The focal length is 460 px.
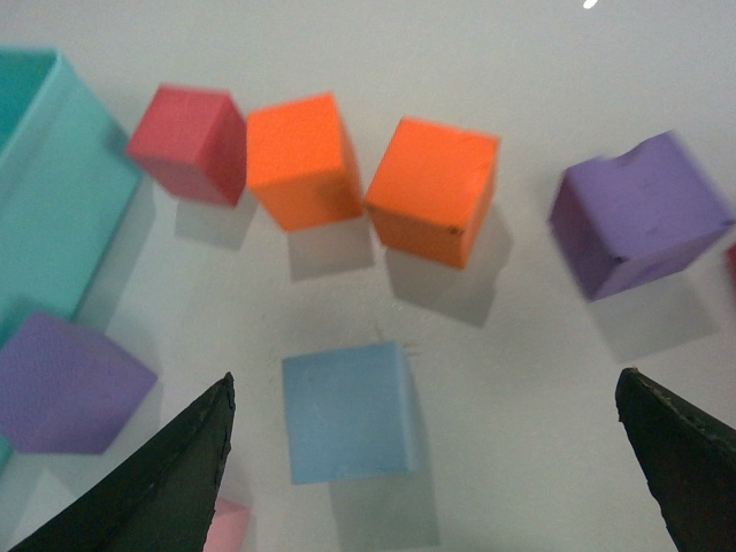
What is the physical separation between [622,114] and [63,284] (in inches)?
16.43

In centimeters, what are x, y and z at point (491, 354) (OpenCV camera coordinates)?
(7.5, 4.5, 27.8)

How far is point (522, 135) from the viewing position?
32.6cm

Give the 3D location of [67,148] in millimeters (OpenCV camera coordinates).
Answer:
(-209, -92, 314)

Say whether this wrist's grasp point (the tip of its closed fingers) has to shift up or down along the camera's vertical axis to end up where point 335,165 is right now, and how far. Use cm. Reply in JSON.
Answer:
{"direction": "up", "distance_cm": 9.2}

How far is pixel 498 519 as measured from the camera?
24.6 cm

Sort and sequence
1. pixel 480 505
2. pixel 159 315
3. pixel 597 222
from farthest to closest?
pixel 159 315, pixel 480 505, pixel 597 222

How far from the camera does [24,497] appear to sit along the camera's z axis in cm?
30.7

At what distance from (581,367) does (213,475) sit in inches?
9.24

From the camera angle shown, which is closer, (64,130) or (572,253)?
(572,253)

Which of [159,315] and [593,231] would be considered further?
[159,315]

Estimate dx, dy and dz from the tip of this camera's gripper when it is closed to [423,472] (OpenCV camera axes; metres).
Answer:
(0.024, 0.087, 0.162)

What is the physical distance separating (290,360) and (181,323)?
0.135m

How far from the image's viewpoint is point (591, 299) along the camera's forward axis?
27.4cm

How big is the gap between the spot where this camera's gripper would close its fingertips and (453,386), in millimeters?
185

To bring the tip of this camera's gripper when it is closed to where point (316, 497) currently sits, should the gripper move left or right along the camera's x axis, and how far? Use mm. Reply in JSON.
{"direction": "left", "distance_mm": 38}

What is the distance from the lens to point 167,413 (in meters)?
0.307

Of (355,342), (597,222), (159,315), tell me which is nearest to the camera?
(597,222)

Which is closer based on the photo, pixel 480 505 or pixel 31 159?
pixel 480 505

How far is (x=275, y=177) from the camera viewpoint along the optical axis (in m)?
0.278

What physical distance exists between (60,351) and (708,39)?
1.561ft

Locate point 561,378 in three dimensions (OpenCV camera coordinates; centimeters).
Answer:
(11.2, 5.7, 26.5)

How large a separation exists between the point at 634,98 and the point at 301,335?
0.283m

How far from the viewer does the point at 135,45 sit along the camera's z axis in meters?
0.453

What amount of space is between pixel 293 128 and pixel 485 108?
0.148m

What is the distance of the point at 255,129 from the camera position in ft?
0.966

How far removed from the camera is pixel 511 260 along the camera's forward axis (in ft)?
0.974
